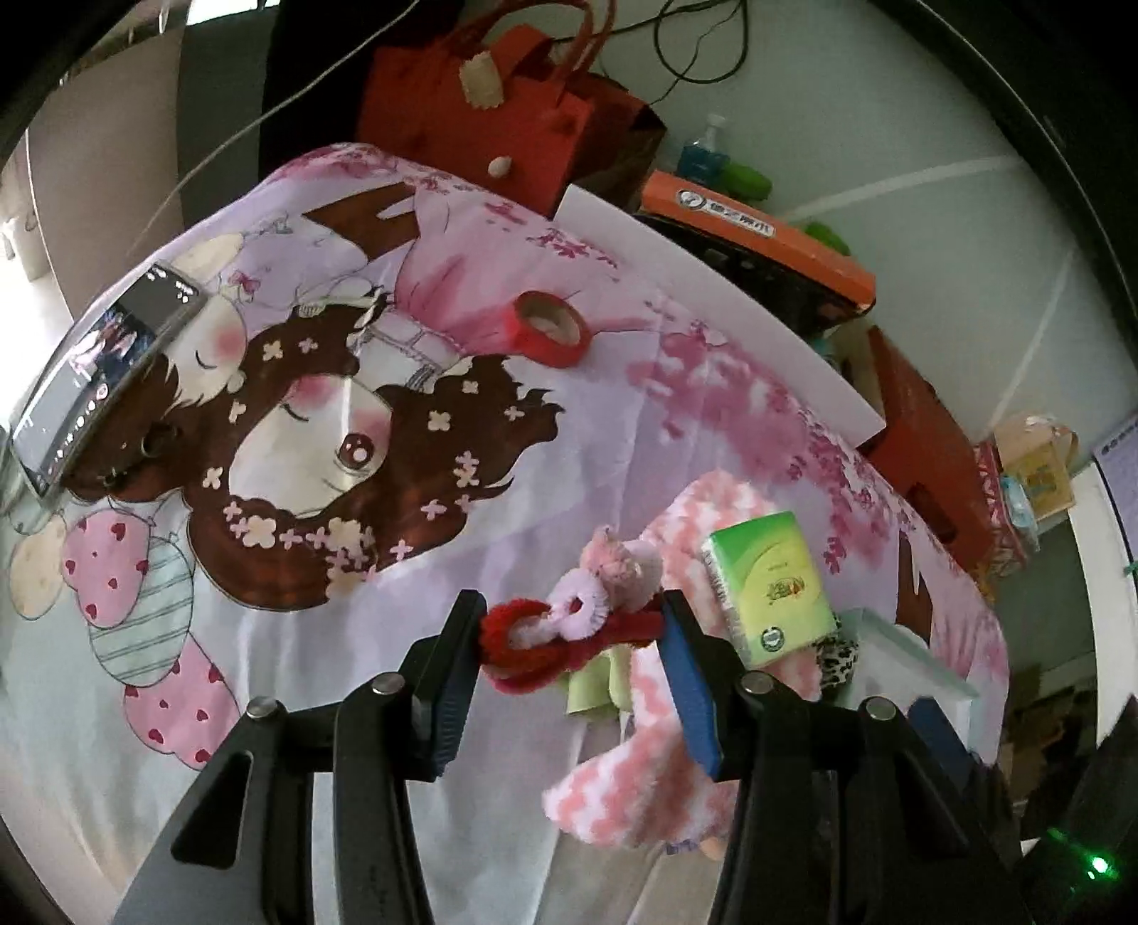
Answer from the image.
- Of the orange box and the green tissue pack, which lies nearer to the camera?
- The green tissue pack
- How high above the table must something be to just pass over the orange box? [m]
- 0.118 m
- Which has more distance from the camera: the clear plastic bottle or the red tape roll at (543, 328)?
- The clear plastic bottle
